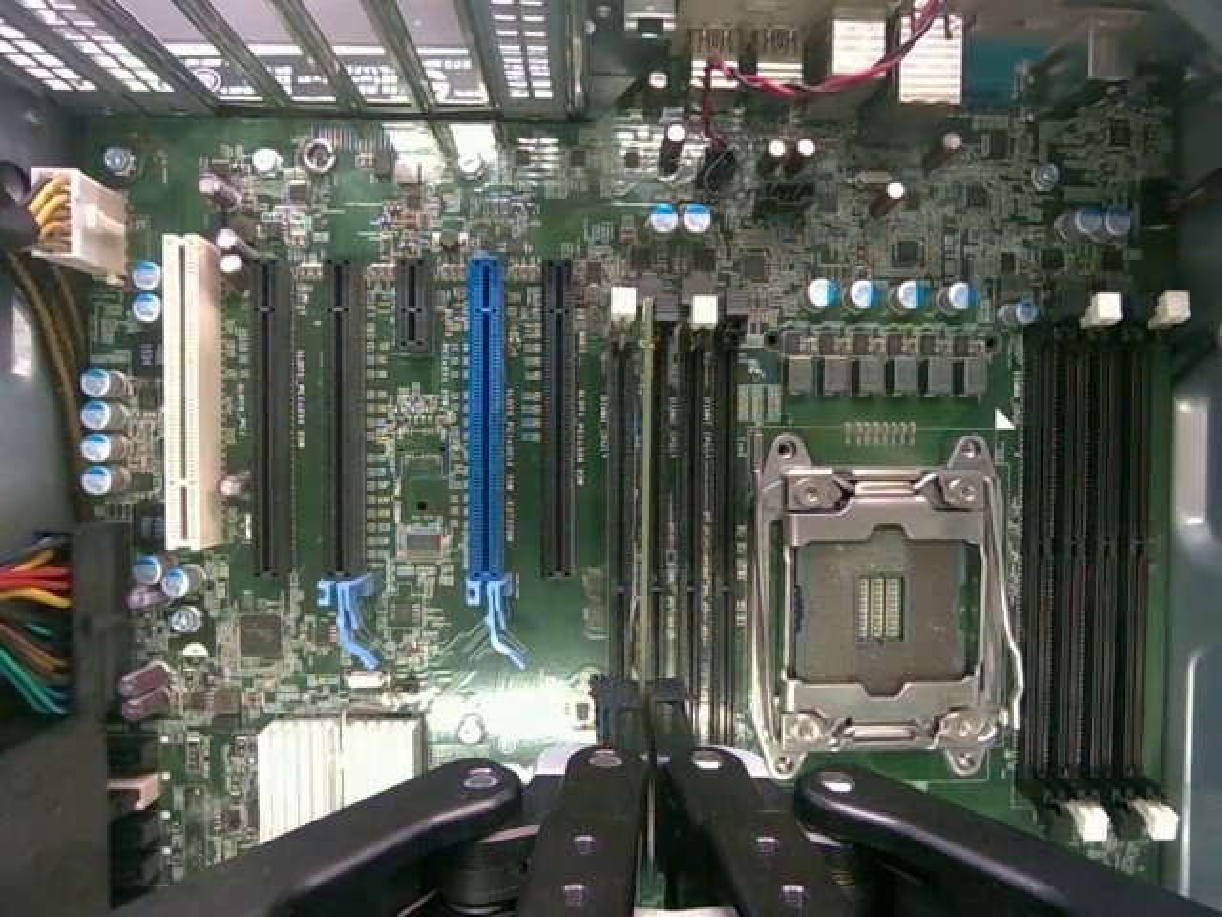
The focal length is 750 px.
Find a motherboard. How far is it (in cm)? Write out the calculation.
Pixel: (503, 421)
Edge pixels: (88, 490), (1165, 488)
Apparent span = √((1165 − 88)² + (490 − 488)²) = 1077 px
Actual span ≈ 31.8 cm
Distance = focal length × actual span ÷ apparent span = 750 × 31.8 ÷ 1077 = 22.1 cm
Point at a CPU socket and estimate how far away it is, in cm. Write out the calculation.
Pixel: (884, 648)
Edge pixels: (882, 468), (887, 747)
Apparent span = √((887 − 882)² + (747 − 468)²) = 279 px
Actual span ≈ 8.3 cm
Distance = focal length × actual span ÷ apparent span = 750 × 8.3 ÷ 279 = 22.3 cm
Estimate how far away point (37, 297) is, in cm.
20.2
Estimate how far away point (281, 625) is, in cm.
22.0
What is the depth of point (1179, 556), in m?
0.23
